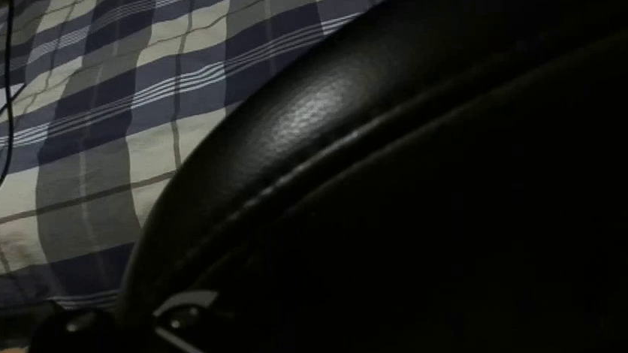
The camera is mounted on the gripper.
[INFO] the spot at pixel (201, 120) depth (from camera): 784 millimetres
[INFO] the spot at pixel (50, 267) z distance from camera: 814 millimetres
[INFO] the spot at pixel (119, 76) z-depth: 963 millimetres
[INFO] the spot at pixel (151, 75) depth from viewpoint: 927 millimetres
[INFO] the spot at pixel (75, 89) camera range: 991 millimetres
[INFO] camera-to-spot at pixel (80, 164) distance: 815 millimetres
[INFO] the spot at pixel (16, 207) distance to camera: 820 millimetres
